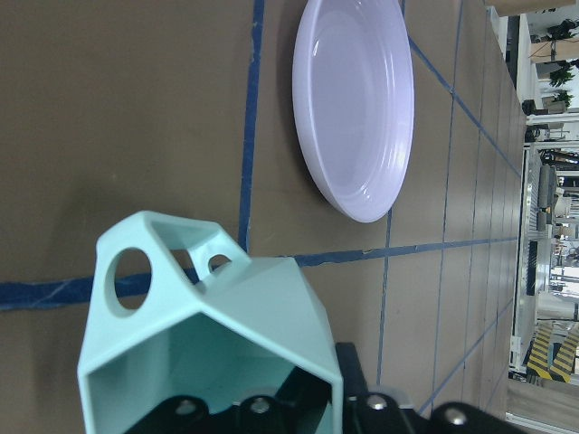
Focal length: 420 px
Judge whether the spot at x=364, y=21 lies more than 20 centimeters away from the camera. yes
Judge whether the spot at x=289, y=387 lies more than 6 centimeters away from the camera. yes
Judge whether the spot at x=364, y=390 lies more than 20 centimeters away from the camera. no
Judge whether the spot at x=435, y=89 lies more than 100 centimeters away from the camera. no
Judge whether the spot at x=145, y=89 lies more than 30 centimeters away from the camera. no
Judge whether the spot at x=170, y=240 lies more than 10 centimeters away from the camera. yes
